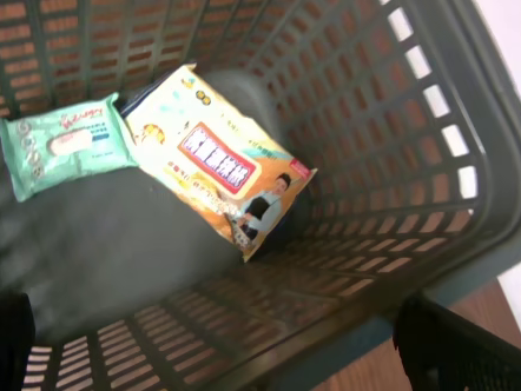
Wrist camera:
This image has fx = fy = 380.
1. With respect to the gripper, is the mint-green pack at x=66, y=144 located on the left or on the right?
left
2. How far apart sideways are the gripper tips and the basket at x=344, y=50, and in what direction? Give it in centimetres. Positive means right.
+13
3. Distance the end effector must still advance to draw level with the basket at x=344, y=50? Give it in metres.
0.31
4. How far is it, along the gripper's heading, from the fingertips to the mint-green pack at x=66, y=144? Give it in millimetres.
285
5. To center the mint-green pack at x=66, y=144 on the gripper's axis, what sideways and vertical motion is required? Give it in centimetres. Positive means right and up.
[-15, -6]
